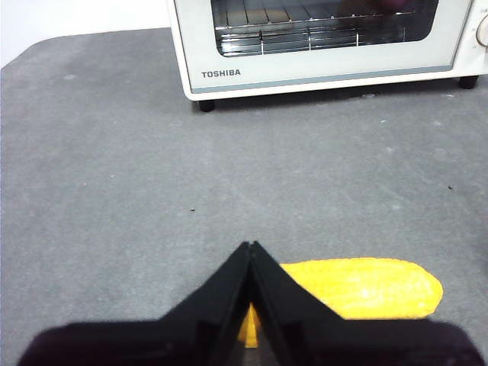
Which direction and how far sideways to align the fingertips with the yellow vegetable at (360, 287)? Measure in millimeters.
right 54 mm
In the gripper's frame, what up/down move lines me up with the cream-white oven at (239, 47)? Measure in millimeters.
up 77 mm
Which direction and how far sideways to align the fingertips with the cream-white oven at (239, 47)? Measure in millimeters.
left 12 mm
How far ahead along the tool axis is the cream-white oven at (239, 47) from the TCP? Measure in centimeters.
28.6 cm
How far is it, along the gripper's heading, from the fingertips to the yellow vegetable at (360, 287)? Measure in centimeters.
4.0 cm
